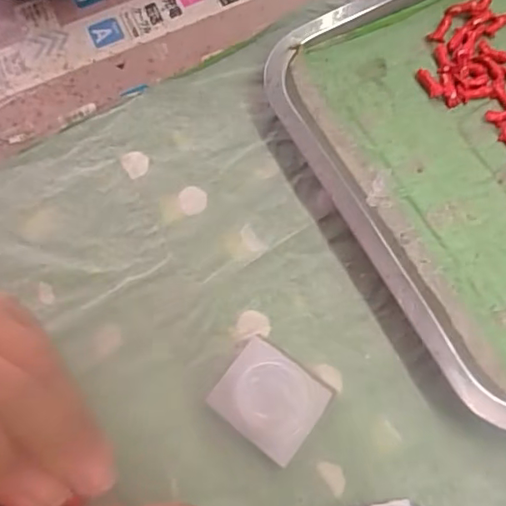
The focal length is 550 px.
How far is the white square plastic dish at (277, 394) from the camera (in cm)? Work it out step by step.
Edge pixels: (227, 369), (312, 432)
Real size ≈ 5.3 cm
Size in the image = √((312 - 227)² + (432 - 369)²) = 106 px
Depth = focal length × real size / size in the image = 550 × 5.3 / 106 = 27.5 cm
